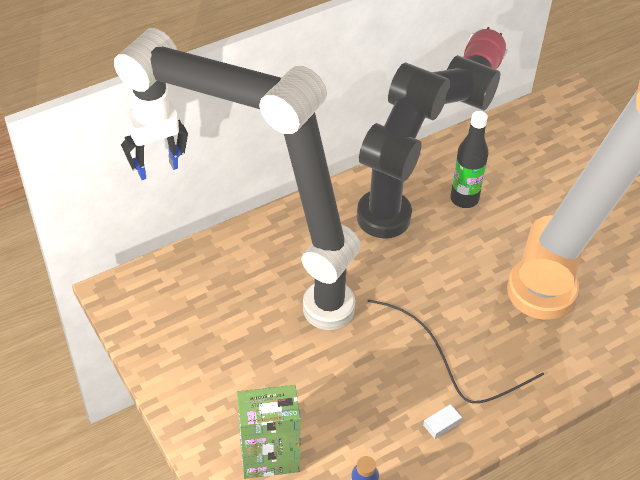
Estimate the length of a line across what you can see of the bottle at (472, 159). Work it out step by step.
Actual span ≈ 5.7 cm
Edges: (457, 157), (486, 161)
Span in the image = sqrt((486 - 457)^2 + (161 - 157)^2) = 29 px
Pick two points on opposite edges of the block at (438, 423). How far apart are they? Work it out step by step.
Actual span ≈ 6.2 cm
Edges: (428, 430), (457, 412)
Span in the image = sqrt((457 - 428)^2 + (430 - 412)^2) = 34 px
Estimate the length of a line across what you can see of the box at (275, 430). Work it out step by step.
Actual span ≈ 9.5 cm
Edges: (240, 435), (300, 428)
Span in the image = sqrt((300 - 240)^2 + (435 - 428)^2) = 60 px
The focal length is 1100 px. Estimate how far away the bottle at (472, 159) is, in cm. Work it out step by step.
Depth = focal length * actual span / span in the image = 1100 * 5.7 / 29 = 216.2 cm
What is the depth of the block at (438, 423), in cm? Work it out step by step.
Depth = focal length * actual span / span in the image = 1100 * 6.2 / 34 = 200.6 cm
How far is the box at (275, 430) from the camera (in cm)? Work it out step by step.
Depth = focal length * actual span / span in the image = 1100 * 9.5 / 60 = 174.2 cm
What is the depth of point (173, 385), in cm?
197.0
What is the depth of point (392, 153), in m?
2.037
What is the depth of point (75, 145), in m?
2.059
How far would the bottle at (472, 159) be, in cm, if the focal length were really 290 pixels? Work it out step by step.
Depth = focal length * actual span / span in the image = 290 * 5.7 / 29 = 57.0 cm
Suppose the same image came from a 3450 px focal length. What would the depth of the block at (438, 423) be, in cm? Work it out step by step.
Depth = focal length * actual span / span in the image = 3450 * 6.2 / 34 = 629.1 cm
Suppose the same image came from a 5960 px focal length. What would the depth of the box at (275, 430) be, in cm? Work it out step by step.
Depth = focal length * actual span / span in the image = 5960 * 9.5 / 60 = 943.7 cm
